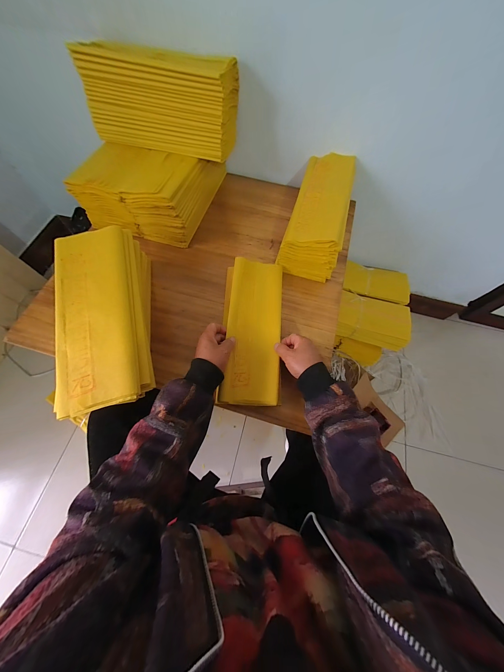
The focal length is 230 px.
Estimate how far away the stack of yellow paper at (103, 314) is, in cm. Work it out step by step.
Edge pixels: (87, 231), (85, 427)
True size ≈ 36.5 cm
Apparent size = √((87 − 85)² + (427 − 231)²) = 196 px
Depth = focal length × true size / apparent size = 230 × 36.5 / 196 = 42.8 cm
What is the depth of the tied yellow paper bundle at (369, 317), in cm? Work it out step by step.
Edge pixels: (338, 312), (411, 331)
True size ≈ 25.6 cm
Apparent size = √((411 − 338)² + (331 − 312)²) = 75 px
Depth = focal length × true size / apparent size = 230 × 25.6 / 75 = 78.5 cm
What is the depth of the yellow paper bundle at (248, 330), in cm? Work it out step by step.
Edge pixels: (258, 261), (248, 406)
True size ≈ 30.2 cm
Apparent size = √((258 − 248)² + (406 − 261)²) = 145 px
Depth = focal length × true size / apparent size = 230 × 30.2 / 145 = 47.9 cm
